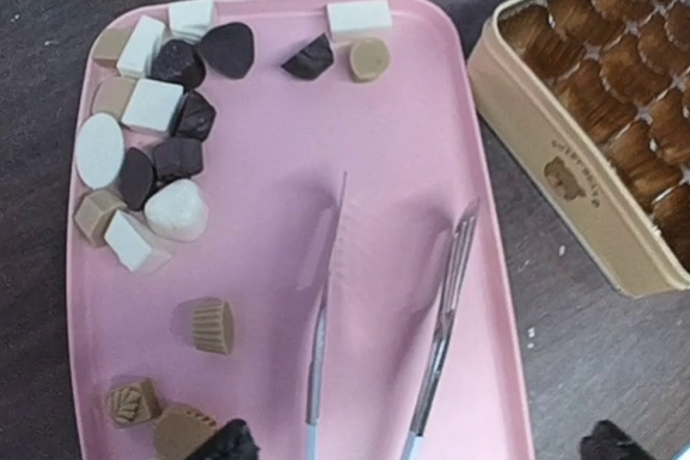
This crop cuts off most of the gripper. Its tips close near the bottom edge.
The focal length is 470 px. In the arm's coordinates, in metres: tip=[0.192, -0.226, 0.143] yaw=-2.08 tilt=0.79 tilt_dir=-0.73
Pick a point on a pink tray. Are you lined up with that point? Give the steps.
Pink tray: at (401, 134)
Going straight down, the gripper lands at: (360, 403)
Gap right in the image ≈ 0.016 m
Gap up in the image ≈ 0.141 m
Image right, in the arm's axes = (cos(yaw), sin(yaw)) = (cos(-2.08), sin(-2.08)) = (-0.487, -0.873)
Image up, in the arm's axes = (-sin(yaw), cos(yaw)) = (0.873, -0.487)
Move = gap right · image right + gap up · image up = 0.016 · (-0.487, -0.873) + 0.141 · (0.873, -0.487) = (0.115, -0.083) m
Target = tip + move = (0.192, -0.226) + (0.115, -0.083) = (0.307, -0.309) m
Distance to move = √(0.115² + (-0.083)²) = 0.142 m
Lined up (within 0.02 m)? 0.142 ≥ 0.02, so no
